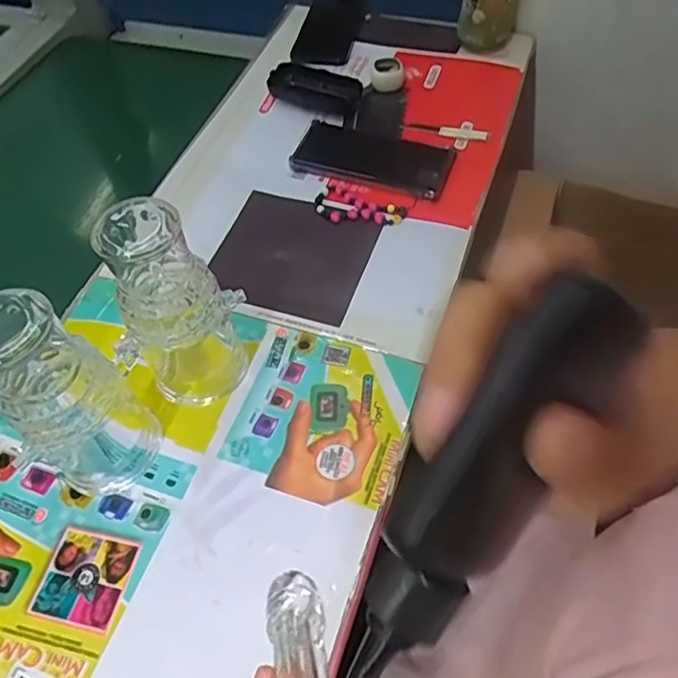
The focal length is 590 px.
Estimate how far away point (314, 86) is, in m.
0.684
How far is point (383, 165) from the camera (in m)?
0.631
